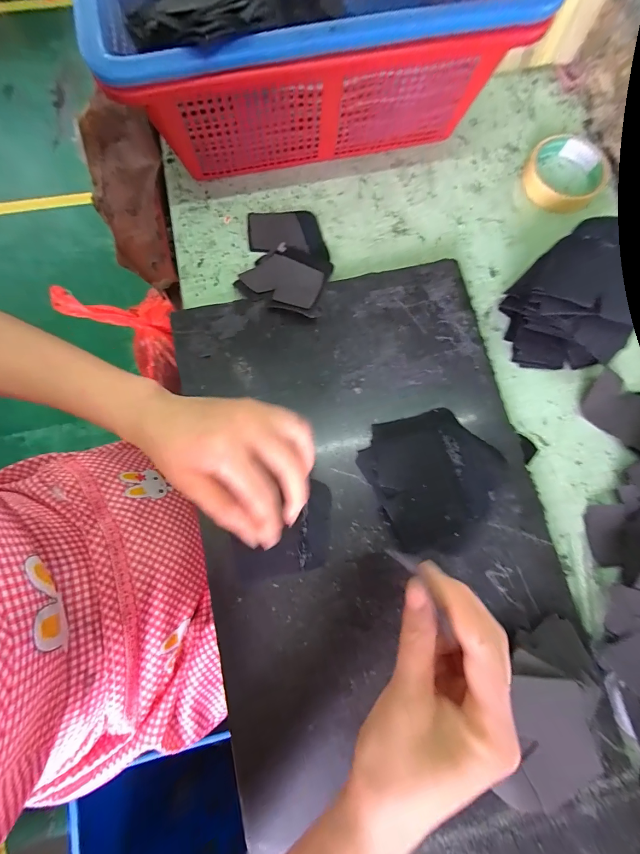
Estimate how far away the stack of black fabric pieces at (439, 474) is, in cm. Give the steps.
Edge pixels: (356, 462), (505, 462)
Real size ≈ 12.8 cm
Size in the image = 505 - 356 = 149 px
Focal length ≈ 330 px
Distance = focal length · real size / size in the image = 330 · 12.8 / 149 = 28.3 cm
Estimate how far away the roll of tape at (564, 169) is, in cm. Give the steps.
Edge pixels: (521, 174), (608, 173)
Real size ≈ 10.0 cm
Size in the image = √((608 - 521)² + (174 - 173)²) = 87 px
Distance = focal length · real size / size in the image = 330 · 10.0 / 87 = 37.9 cm
